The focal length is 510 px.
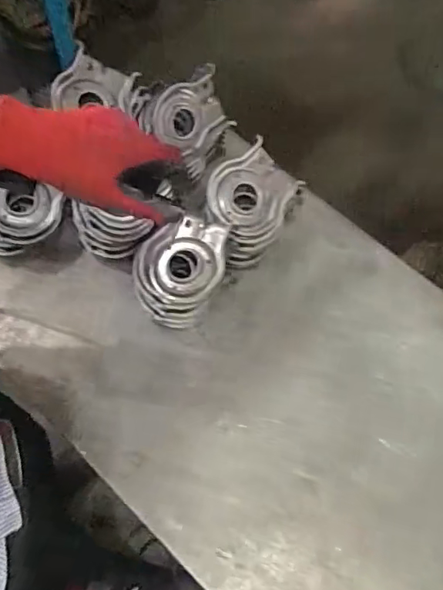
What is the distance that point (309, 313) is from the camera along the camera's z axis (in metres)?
0.712

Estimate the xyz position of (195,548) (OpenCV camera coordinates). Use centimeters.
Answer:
(-3.0, 29.3, 58.4)

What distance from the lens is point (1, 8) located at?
1.746m

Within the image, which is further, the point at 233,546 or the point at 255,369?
the point at 255,369

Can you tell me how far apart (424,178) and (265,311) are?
4.287 feet

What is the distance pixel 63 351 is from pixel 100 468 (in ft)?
0.524

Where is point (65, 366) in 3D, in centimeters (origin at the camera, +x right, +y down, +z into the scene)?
(-20.3, 9.3, 65.5)

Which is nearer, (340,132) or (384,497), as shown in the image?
(384,497)

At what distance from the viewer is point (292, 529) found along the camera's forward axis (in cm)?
59.7

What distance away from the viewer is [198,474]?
0.607 meters

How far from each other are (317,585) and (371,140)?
1633mm

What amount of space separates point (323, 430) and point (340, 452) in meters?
0.033

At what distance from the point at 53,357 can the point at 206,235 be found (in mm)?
256

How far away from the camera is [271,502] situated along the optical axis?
1.992ft

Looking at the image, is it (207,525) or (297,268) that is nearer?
(207,525)

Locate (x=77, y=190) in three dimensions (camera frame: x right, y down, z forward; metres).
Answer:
(-0.116, -0.085, 0.407)

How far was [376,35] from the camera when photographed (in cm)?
188.5

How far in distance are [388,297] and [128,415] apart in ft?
1.288

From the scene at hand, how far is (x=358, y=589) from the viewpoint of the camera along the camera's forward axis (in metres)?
0.577

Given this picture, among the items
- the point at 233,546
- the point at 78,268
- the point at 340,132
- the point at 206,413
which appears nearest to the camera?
the point at 233,546

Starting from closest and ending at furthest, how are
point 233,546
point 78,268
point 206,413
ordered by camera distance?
point 233,546
point 206,413
point 78,268

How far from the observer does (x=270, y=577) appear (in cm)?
57.9

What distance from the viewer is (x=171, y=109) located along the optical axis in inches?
27.45
